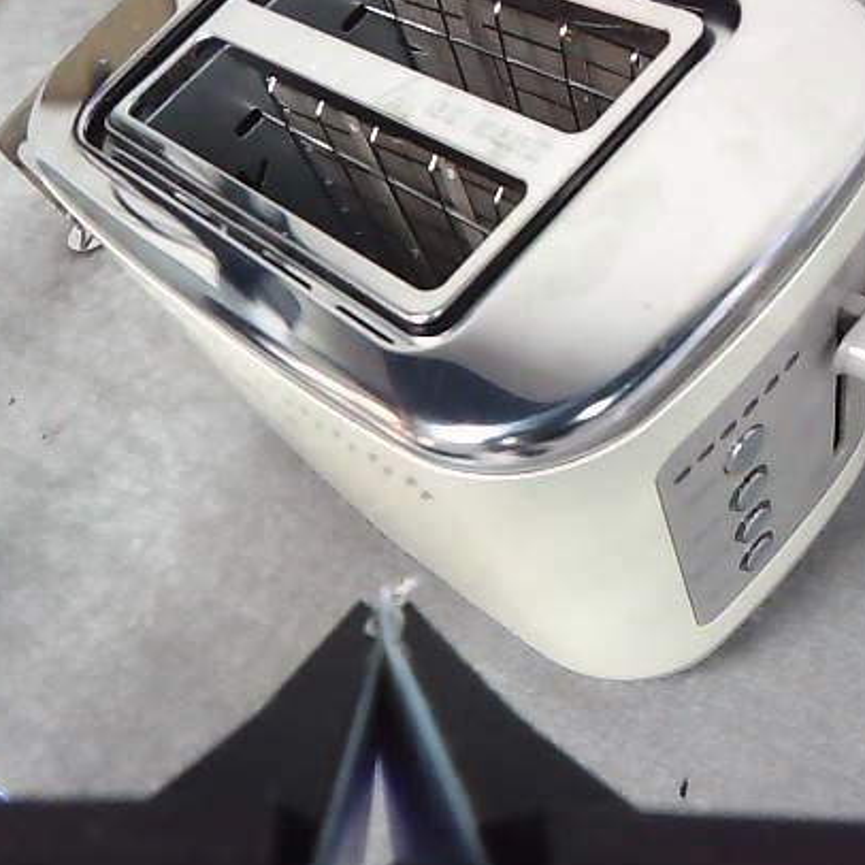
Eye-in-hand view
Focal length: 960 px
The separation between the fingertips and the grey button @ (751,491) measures 0.151 meters.
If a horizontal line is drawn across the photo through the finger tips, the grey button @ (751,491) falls above it.
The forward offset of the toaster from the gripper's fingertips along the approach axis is 0.122 meters.
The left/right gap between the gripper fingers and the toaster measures 0.028 meters right.
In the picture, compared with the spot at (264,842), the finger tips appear higher.
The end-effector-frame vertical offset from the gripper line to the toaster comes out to 0.039 meters up.
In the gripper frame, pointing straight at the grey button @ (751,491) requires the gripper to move down.
